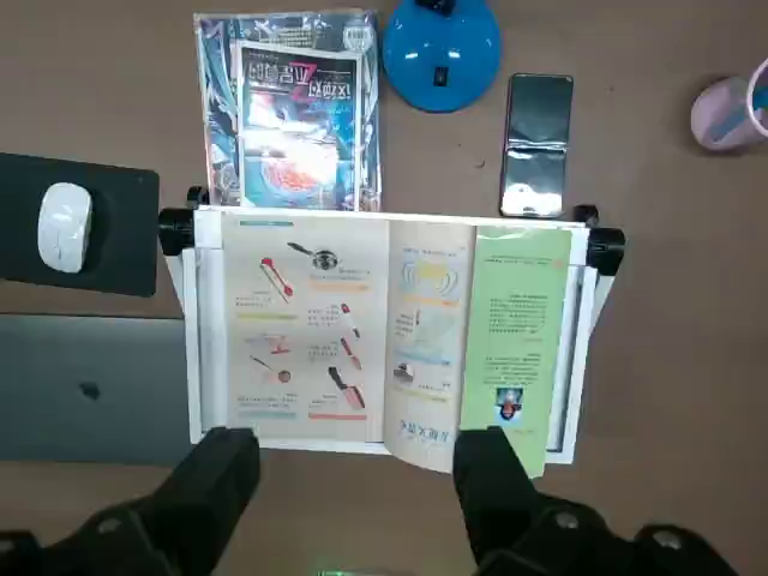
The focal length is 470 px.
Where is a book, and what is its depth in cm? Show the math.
Position in the image: (396, 333)
Endpoints: (227, 333), (557, 350)
Size in pixels = sqrt((557 - 227)^2 + (350 - 333)^2) = 330 px
Actual size: about 32.7 cm
Distance from the camera = focal length * actual size / size in pixels = 470 * 32.7 / 330 = 46.6 cm
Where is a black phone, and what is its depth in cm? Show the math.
Position in the image: (540, 99)
Endpoints: (504, 143), (567, 148)
Size in pixels = sqrt((567 - 504)^2 + (148 - 143)^2) = 63 px
Actual size: about 7.7 cm
Distance from the camera = focal length * actual size / size in pixels = 470 * 7.7 / 63 = 57.4 cm
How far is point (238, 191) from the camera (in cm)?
57.2
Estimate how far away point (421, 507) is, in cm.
65.0
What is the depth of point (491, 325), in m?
0.419
